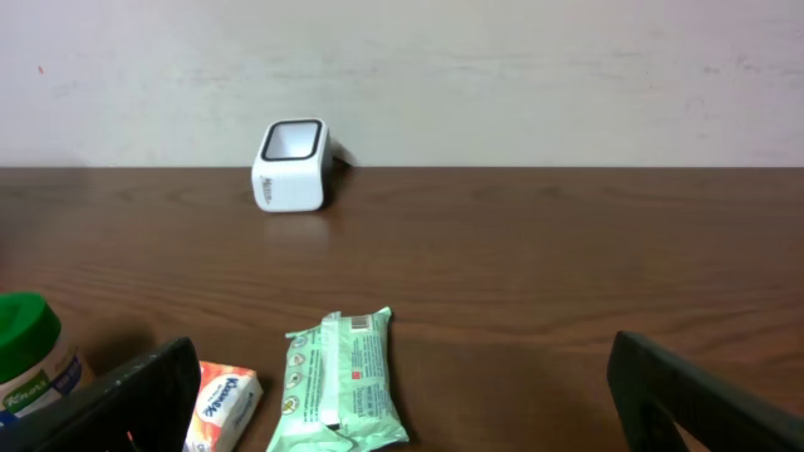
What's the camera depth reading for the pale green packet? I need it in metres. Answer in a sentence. Measured from the camera, the pale green packet is 0.235 m away.
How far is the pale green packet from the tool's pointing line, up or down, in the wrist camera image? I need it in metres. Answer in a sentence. To line the gripper up with the pale green packet in its own frame, it must move 0.129 m down.
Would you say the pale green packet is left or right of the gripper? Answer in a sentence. Relative to the end effector, the pale green packet falls on the left.
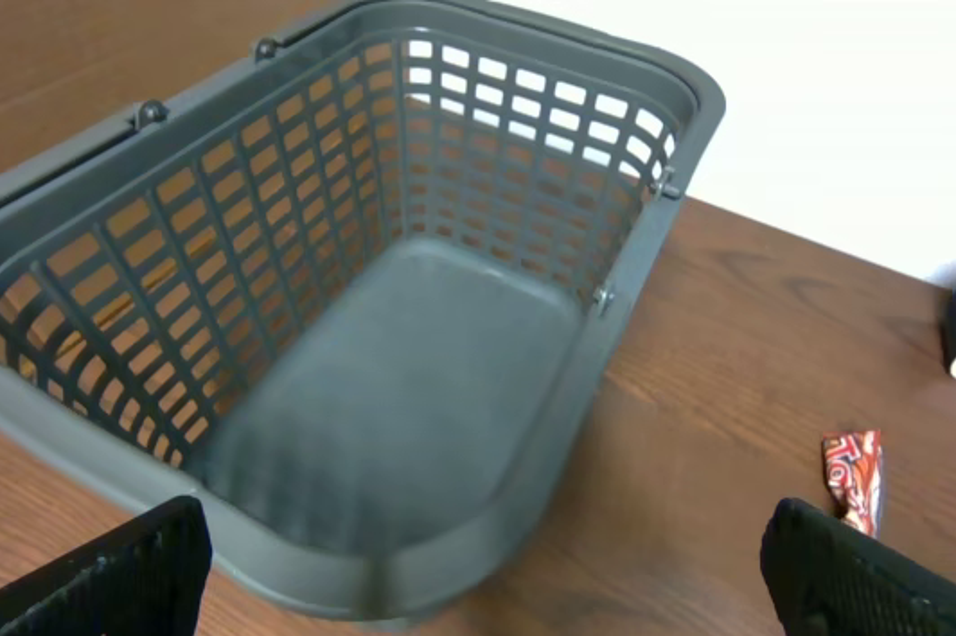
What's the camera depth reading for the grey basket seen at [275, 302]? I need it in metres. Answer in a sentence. Measured from the camera, the grey basket is 0.504 m away.
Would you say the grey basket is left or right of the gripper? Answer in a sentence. Relative to the end effector, the grey basket falls on the left.
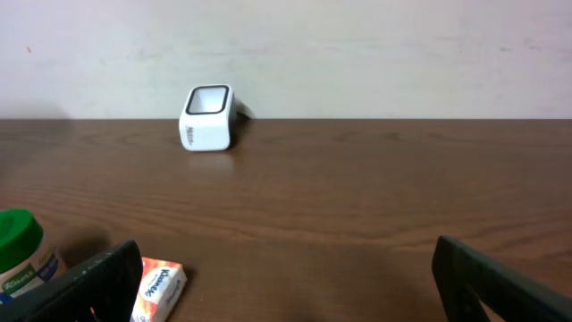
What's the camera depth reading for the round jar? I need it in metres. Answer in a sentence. Measured from the camera, the round jar is 0.245 m away.
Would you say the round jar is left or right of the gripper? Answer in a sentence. Relative to the end effector, the round jar falls on the left.
